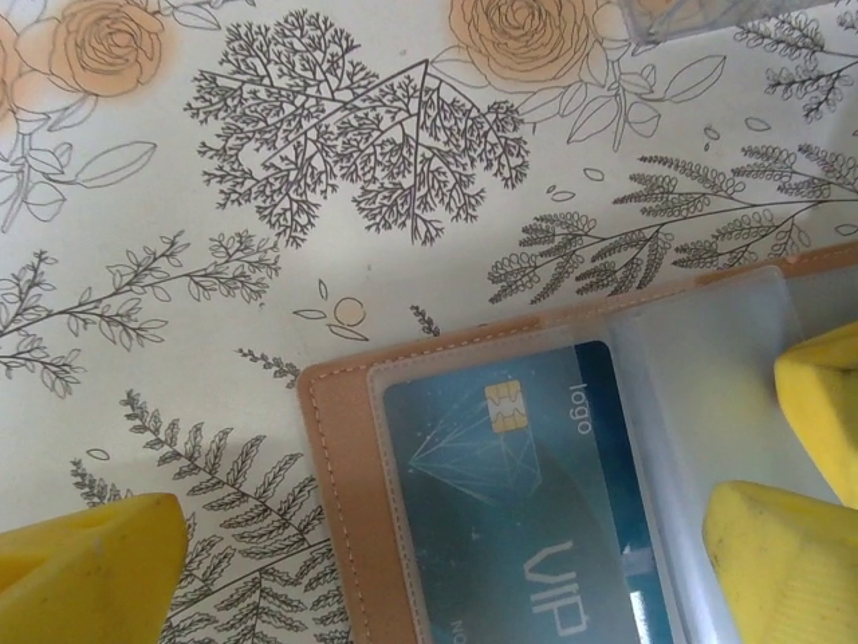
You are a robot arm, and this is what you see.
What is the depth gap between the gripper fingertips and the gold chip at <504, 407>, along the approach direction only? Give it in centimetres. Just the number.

3.4

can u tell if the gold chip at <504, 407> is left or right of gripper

right

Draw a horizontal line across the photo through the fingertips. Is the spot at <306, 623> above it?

no

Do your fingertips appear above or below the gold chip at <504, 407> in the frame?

below

